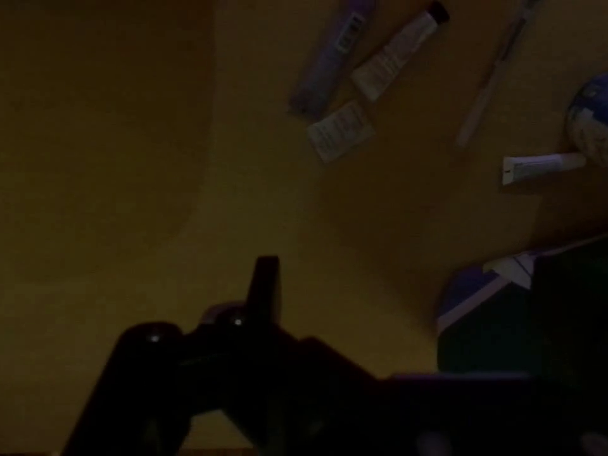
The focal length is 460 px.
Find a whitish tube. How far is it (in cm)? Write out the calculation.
Position in the image: (525, 168)
Edge pixels: (503, 171), (582, 166)
Span in pixels = sqrt((582 - 503)^2 + (171 - 166)^2) = 79 px
Real span ≈ 6.6 cm
Distance from the camera = focal length * real span / span in pixels = 460 * 6.6 / 79 = 38.4 cm
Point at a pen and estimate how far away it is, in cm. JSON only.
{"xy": [468, 119], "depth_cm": 37.2}
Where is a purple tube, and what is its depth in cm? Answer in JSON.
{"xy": [316, 86], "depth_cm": 34.3}
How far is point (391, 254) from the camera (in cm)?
42.0
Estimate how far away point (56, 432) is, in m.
0.463
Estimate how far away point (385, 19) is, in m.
0.334
